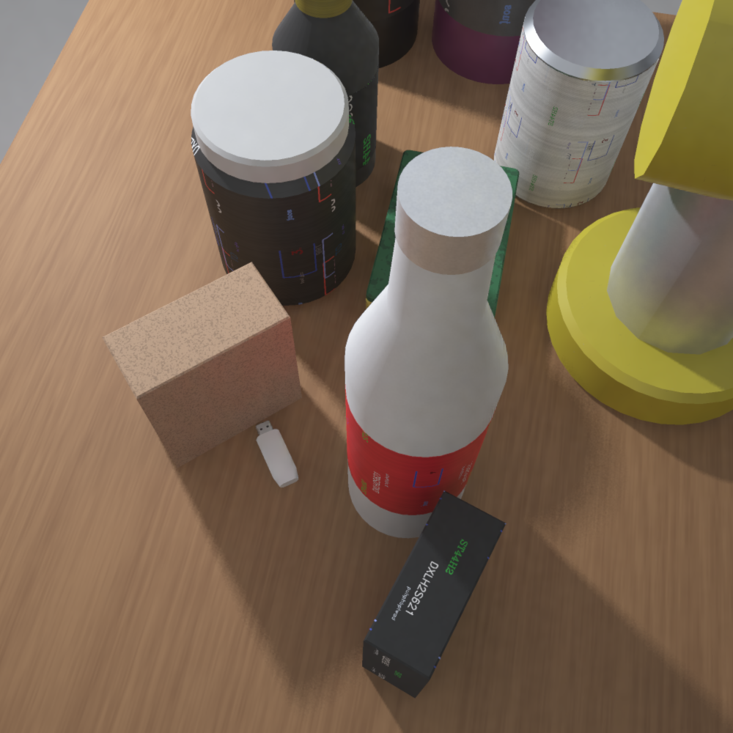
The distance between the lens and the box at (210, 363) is 13.6 in.
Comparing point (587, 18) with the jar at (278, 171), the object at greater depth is point (587, 18).
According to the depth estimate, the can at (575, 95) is 16.1 in from the camera.
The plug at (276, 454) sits 16.0 in from the camera.
